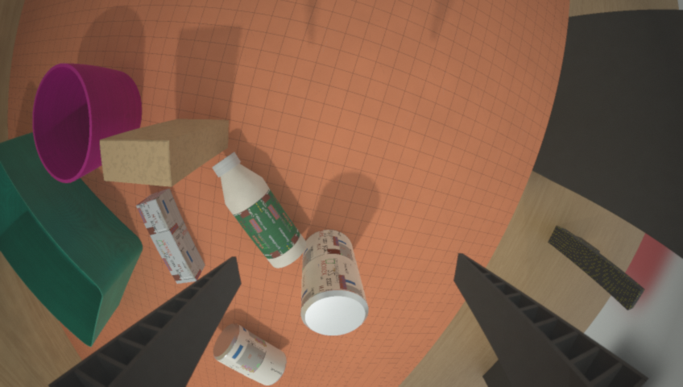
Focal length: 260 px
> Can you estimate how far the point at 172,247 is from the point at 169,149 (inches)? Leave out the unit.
7.5
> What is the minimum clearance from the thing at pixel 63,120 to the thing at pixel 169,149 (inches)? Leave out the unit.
1.9
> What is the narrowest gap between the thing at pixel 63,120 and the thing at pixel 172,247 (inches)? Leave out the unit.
2.6
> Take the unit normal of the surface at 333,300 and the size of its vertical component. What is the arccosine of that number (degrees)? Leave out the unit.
2
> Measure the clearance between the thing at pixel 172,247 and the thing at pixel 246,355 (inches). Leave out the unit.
4.4
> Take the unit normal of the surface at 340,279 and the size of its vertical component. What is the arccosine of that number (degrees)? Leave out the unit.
90
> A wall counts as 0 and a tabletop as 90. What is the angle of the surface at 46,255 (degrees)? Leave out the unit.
0
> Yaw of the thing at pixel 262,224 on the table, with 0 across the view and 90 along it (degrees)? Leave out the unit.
62
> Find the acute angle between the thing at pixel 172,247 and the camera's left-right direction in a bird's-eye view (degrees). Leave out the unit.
78
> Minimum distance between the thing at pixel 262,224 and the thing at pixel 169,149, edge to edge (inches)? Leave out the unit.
0.3
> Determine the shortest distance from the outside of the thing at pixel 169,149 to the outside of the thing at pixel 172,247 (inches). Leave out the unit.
2.3
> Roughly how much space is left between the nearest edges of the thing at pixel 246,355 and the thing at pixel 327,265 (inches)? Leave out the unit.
6.4
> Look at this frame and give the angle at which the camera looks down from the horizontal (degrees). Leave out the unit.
68
